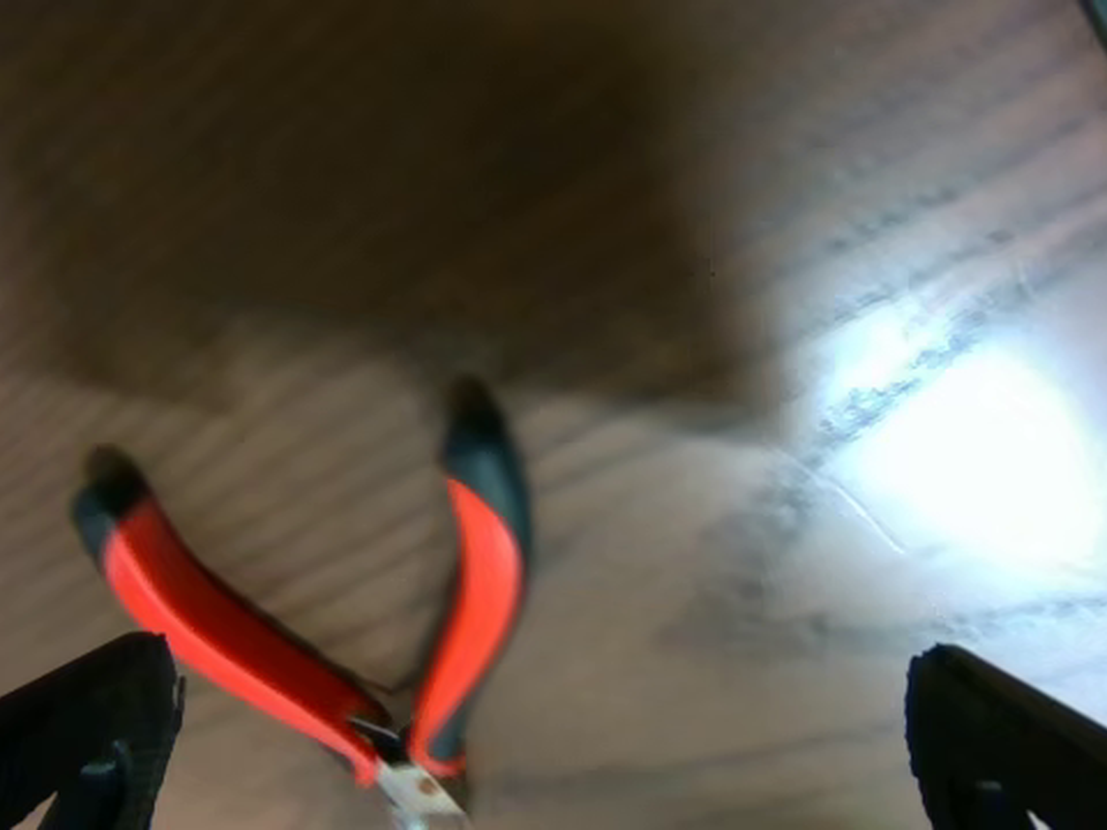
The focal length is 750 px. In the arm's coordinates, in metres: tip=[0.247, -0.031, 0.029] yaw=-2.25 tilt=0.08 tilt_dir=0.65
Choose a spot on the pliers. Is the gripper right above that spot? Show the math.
Pliers: at (483, 600)
Spot straight below the gripper: (559, 499)
Offset right in the image ≈ -0.013 m
Offset up in the image ≈ -0.014 m
Image right, in the arm's axes = (cos(yaw), sin(yaw)) = (cos(-2.25), sin(-2.25)) = (-0.628, -0.778)
Image up, in the arm's axes = (-sin(yaw), cos(yaw)) = (0.778, -0.628)
Move = offset right · image right + offset up · image up = -0.013 · (-0.628, -0.778) + (-0.014) · (0.778, -0.628) = (-0.003, 0.019) m
Goal = tip + move = (0.247, -0.031) + (-0.003, 0.019) = (0.244, -0.012) m
Distance to move = √((-0.003)² + 0.019²) = 0.019 m
Lined up (within 0.02 m)? 0.019 < 0.02, so yes
